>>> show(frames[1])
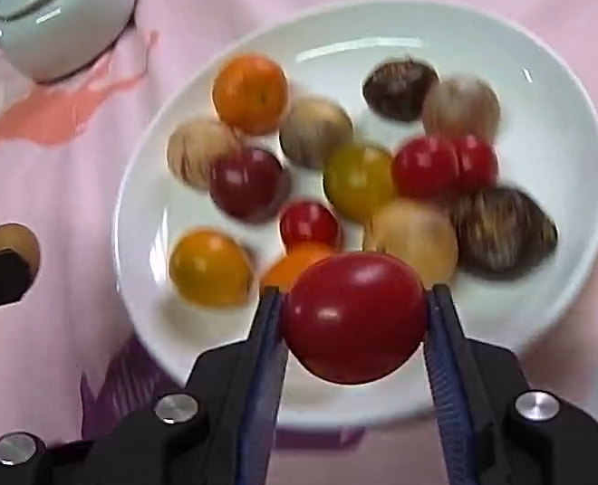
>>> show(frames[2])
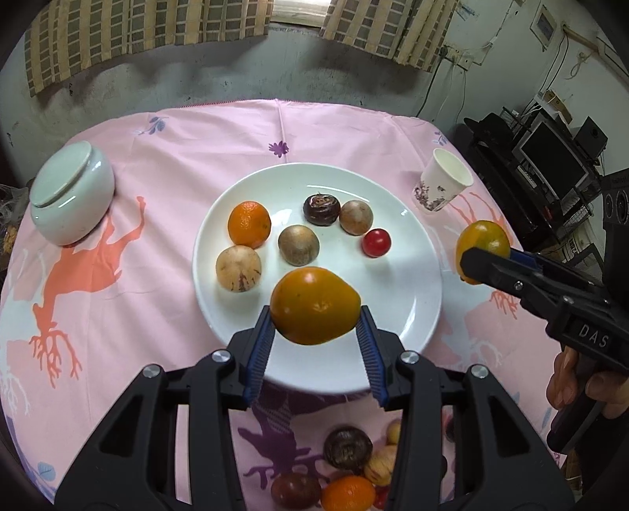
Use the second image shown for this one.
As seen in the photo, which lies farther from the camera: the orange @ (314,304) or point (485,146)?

point (485,146)

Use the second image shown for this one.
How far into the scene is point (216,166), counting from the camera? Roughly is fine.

0.29 metres

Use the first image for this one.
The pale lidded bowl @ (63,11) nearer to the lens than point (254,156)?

no

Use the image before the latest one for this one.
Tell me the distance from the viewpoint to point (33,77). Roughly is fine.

0.45 metres

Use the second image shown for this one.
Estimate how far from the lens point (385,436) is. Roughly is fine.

0.17 metres

